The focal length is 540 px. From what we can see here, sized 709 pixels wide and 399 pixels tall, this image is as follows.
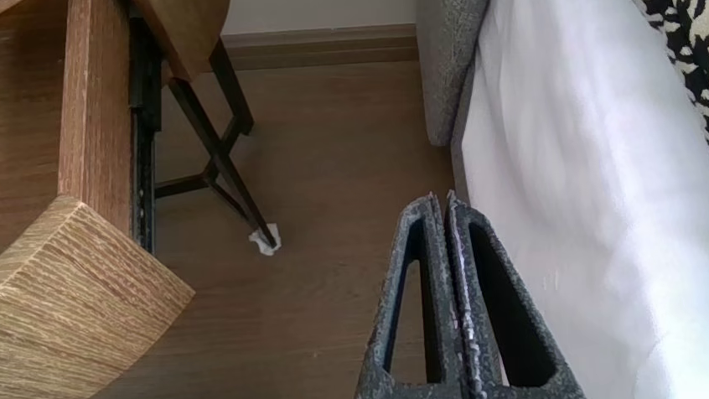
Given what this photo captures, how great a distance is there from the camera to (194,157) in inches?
37.23

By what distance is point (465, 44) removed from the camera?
1.870 ft

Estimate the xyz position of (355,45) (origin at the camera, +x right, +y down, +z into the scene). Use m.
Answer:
(0.000, -0.294, 1.048)

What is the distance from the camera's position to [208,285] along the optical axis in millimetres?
850

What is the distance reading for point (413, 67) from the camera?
106.3 centimetres

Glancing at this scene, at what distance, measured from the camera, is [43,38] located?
422 millimetres

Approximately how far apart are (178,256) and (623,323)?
2.473ft

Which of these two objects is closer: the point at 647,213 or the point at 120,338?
the point at 647,213

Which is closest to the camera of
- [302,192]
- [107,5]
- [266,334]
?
[107,5]

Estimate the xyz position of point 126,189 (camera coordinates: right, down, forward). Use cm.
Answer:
(-13.5, -0.5, 32.3)

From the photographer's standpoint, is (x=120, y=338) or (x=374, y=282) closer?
(x=120, y=338)

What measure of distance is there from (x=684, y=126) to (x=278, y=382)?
2.170 ft

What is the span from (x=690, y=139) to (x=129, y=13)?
0.360 metres

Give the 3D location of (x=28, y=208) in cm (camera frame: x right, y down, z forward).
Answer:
(-21.5, 0.6, 36.0)

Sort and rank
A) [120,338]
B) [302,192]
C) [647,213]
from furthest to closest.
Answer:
[302,192]
[120,338]
[647,213]

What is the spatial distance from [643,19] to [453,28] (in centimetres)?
28.6

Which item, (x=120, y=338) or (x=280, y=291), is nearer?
(x=120, y=338)

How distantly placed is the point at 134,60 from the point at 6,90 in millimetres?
107

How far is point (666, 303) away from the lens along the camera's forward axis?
0.231 meters

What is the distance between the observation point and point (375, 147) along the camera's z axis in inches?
38.11

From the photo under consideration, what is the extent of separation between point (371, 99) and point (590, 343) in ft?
2.620

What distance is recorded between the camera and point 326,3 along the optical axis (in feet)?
3.255

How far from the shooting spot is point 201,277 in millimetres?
858
